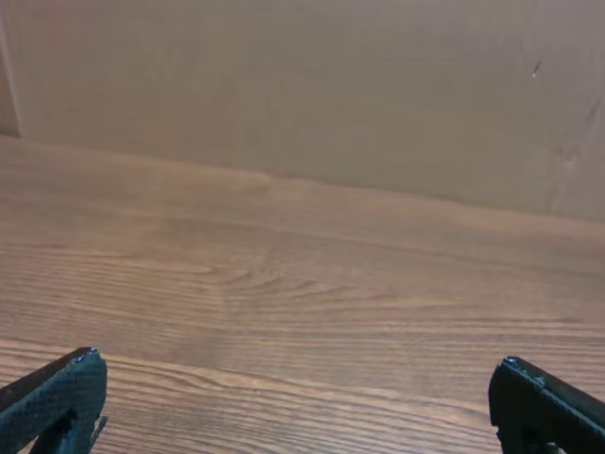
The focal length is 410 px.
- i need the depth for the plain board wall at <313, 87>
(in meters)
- 0.565m
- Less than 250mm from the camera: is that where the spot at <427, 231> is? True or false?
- false
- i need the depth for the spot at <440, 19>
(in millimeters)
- 516mm
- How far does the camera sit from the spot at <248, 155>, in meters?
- 0.619m
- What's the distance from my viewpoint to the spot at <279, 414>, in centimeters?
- 27.6cm
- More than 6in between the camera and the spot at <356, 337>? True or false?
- true
